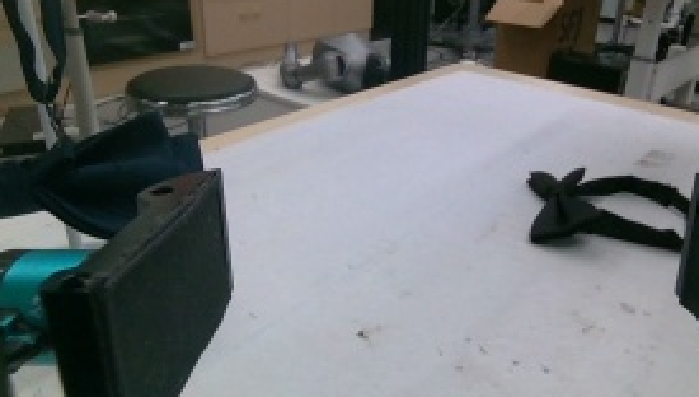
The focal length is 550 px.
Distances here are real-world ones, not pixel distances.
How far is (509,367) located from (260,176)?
0.245m

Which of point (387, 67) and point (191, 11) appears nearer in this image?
point (387, 67)

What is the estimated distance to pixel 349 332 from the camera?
10.83 inches

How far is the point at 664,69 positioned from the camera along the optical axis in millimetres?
2029

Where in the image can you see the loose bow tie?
[583, 212]

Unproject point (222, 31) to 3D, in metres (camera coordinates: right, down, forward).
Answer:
(-0.658, -0.873, 2.899)

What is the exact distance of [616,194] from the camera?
1.344 ft

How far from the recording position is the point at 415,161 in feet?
1.516

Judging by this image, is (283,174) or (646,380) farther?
(283,174)

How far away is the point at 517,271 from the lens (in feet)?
1.057

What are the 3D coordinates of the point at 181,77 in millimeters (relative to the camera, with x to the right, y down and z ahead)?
(-431, -315, 1454)

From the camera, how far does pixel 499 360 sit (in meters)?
0.258

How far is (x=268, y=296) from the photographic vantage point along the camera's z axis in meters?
0.300

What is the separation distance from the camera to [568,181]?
15.41 inches

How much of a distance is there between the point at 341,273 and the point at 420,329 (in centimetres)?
6.2

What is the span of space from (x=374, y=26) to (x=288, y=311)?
11.825 ft

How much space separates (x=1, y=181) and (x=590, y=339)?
0.842 feet

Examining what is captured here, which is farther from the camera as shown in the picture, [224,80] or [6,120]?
[6,120]
